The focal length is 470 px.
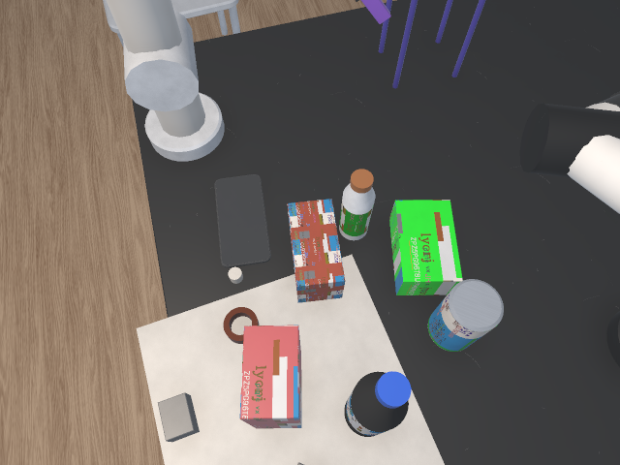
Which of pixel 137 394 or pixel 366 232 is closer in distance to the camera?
pixel 366 232

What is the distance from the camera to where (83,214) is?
1745 millimetres

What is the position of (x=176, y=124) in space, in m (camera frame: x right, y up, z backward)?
(-0.213, 0.173, -0.754)

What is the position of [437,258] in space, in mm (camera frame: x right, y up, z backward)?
(178, -36, -659)

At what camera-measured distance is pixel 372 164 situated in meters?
0.800

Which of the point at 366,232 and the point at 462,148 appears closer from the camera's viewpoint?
the point at 366,232

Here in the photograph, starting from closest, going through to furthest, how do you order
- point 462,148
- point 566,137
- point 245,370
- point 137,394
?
point 245,370 < point 566,137 < point 462,148 < point 137,394

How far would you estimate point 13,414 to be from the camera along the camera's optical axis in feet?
4.734

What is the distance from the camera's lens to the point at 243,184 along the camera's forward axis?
773 mm

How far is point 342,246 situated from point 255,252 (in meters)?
0.135

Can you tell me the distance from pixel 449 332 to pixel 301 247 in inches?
8.80

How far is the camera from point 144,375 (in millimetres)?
1492

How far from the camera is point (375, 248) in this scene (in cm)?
73.2

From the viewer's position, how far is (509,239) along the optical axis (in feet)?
2.420

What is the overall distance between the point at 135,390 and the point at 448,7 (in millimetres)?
1355

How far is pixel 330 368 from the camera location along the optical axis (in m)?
0.651

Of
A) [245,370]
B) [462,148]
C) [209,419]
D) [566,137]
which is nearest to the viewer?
[245,370]

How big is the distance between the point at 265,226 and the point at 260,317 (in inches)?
5.70

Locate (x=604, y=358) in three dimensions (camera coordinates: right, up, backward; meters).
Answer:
(0.412, -0.177, -0.657)

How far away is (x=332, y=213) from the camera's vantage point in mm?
673

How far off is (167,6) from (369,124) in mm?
389

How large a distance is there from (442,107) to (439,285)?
14.34 inches

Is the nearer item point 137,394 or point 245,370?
point 245,370
